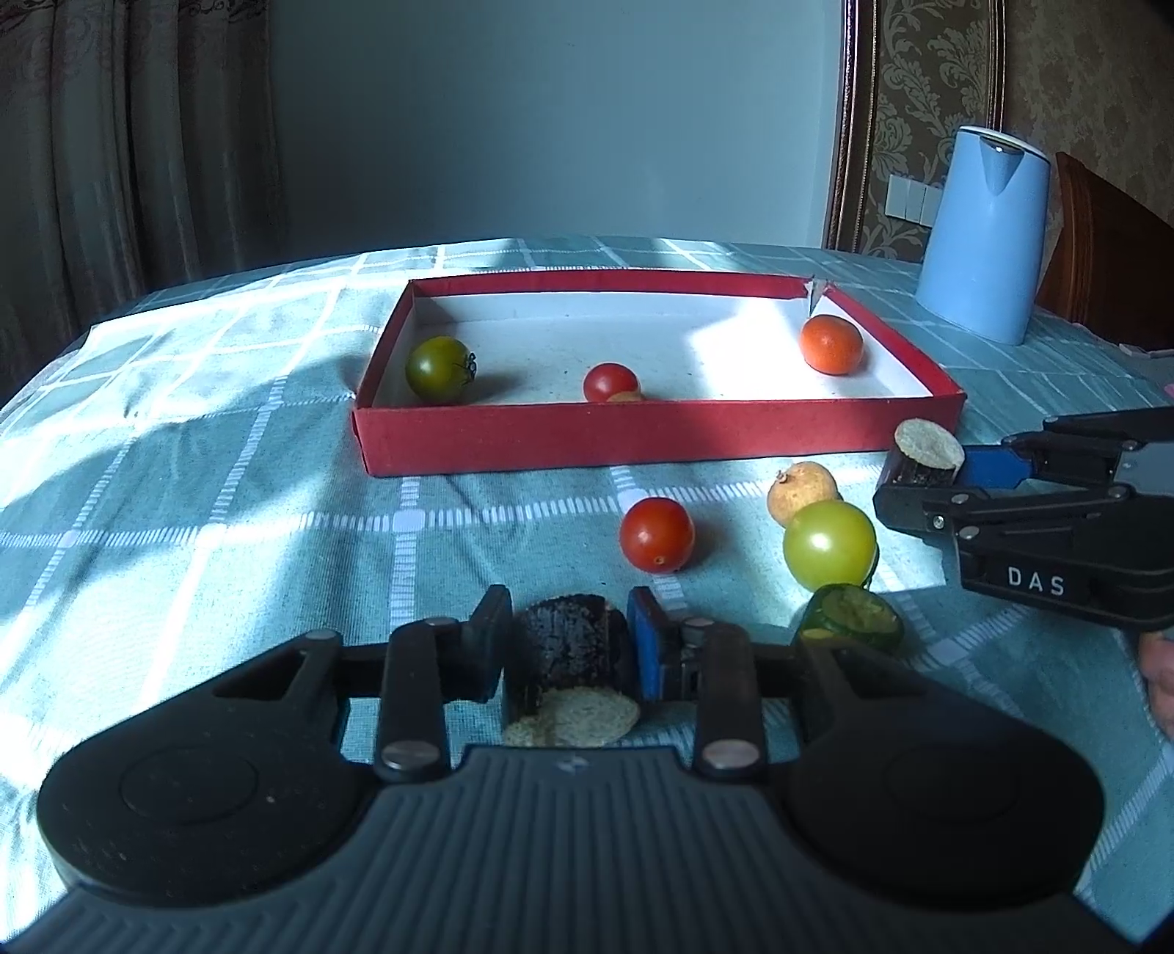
The depth at the tan round fruit is 19.5cm.
Of the yellow-green tomato at (830, 547) and the table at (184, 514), the shallower in depth is the yellow-green tomato.
The dark-skinned cut chunk is at a depth of 12.0cm.
Measured across, the red tomato at (657, 533) comes to 2.7cm.
Relative to the camera, the red tomato at (657, 533) sits at a depth of 18.0cm.
